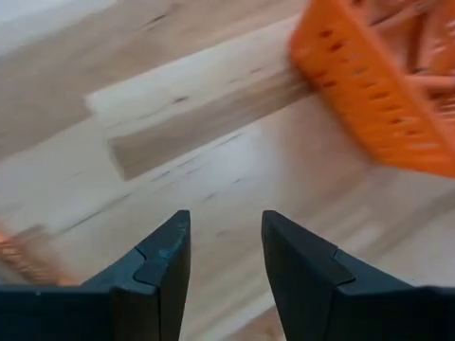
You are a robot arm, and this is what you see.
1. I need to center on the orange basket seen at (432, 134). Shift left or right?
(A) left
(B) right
(B)
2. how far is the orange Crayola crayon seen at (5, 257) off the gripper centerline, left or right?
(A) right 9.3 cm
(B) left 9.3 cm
(B)
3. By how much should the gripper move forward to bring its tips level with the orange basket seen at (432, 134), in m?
0.024 m
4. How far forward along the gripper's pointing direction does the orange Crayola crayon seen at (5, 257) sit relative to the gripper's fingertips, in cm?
1.1 cm
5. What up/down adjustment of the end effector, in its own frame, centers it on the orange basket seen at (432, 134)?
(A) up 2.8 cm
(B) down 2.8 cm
(A)
